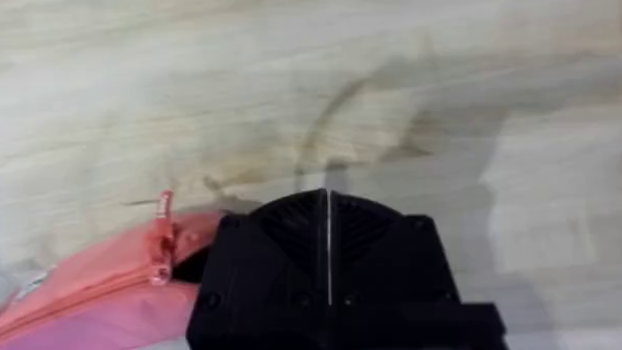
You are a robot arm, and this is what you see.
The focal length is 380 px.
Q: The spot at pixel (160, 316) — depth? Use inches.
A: Close to 9.5 inches.
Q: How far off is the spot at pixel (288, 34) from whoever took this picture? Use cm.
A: 28.4 centimetres from the camera.
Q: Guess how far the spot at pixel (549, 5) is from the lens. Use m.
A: Estimated at 0.246 metres.
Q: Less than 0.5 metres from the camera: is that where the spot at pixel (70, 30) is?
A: yes
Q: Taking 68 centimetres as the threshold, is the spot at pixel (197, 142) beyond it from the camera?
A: no
